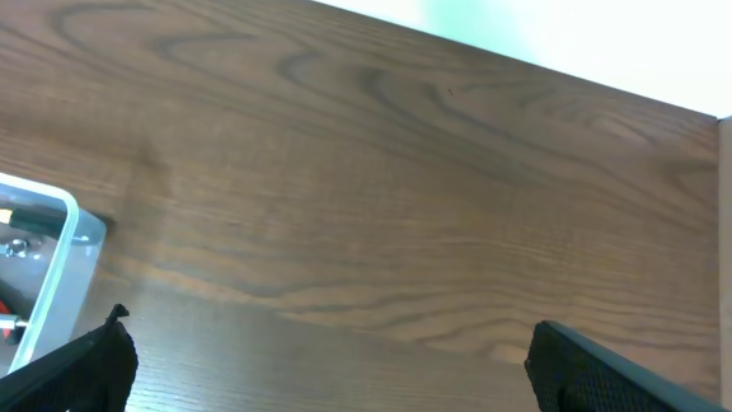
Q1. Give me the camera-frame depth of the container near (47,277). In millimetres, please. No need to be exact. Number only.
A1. 296

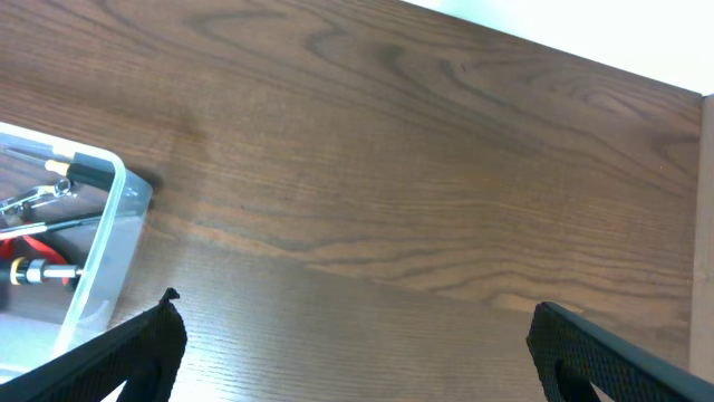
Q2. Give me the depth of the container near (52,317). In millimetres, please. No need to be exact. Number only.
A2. 359

